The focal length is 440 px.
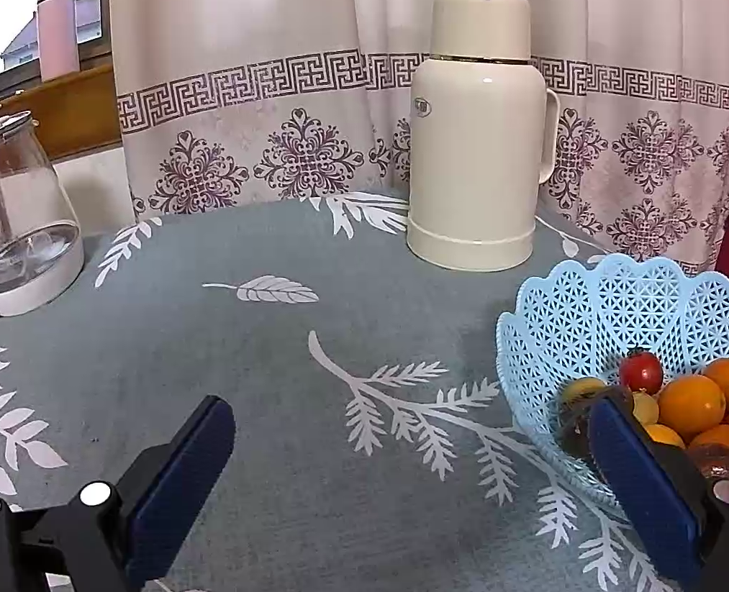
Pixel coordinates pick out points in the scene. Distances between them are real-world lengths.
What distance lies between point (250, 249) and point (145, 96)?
0.249 metres

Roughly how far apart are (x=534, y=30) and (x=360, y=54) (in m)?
0.256

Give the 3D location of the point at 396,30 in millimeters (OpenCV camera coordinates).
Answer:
(35, -356, 518)

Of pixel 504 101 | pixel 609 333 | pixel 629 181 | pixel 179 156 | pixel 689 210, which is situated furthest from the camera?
pixel 689 210

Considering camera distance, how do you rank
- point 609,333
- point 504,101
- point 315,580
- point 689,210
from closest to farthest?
point 315,580
point 609,333
point 504,101
point 689,210

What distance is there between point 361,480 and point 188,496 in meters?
0.139

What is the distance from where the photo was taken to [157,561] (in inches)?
2.69

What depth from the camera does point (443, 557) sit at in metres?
0.170

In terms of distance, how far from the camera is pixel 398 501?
19.8 centimetres

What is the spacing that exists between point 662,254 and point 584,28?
1.675 feet

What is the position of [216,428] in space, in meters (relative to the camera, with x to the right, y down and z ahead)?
(-0.037, 0.033, 0.103)

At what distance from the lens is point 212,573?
0.544ft

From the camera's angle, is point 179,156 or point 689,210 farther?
point 689,210

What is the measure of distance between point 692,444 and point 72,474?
0.338m

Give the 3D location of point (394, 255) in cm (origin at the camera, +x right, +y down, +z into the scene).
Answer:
(2.8, -3.8, 41.8)

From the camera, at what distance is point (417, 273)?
0.385 meters

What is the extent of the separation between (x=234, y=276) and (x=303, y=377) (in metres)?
0.153

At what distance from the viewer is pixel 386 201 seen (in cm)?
51.0

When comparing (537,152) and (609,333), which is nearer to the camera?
(609,333)

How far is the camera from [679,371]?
0.797 feet

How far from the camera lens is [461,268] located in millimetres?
385

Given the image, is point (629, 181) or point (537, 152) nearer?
point (537, 152)

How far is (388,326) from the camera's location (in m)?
0.316
